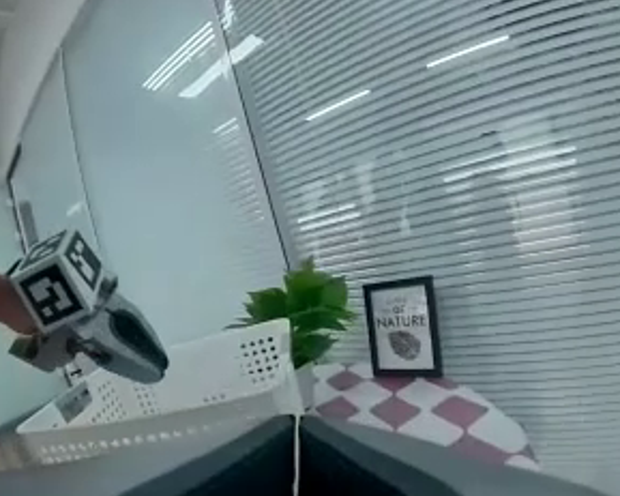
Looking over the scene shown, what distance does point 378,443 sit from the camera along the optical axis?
0.270 ft

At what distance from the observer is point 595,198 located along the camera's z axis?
1.531 feet

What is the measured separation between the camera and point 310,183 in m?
0.770

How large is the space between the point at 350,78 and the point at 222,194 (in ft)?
1.558

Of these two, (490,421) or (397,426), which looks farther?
(397,426)

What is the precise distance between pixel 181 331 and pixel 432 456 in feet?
4.159

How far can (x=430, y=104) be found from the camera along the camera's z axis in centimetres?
59.3

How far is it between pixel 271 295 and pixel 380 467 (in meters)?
0.513

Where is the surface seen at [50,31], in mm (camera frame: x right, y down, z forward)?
(-1460, -1258, 1353)

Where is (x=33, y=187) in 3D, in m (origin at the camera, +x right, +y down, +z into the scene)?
(-2.012, -0.462, 1.919)

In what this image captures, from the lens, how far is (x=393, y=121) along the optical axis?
63.7cm

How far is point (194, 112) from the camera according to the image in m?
0.913

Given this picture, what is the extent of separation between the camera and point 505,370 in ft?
1.970

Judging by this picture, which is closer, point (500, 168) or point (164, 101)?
point (500, 168)

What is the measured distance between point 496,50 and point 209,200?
0.816 metres

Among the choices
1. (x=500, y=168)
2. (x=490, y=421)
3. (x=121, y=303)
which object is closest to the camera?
(x=121, y=303)

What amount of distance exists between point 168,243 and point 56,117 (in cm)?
123.8

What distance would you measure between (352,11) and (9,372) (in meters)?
3.663

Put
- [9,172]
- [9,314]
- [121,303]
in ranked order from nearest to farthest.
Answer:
[9,314], [121,303], [9,172]

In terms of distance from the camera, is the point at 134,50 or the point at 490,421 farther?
the point at 134,50

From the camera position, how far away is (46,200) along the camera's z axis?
5.896 ft

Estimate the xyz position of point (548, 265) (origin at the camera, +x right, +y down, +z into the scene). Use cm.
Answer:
(44.5, 2.8, 53.0)

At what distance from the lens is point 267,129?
80.3 cm
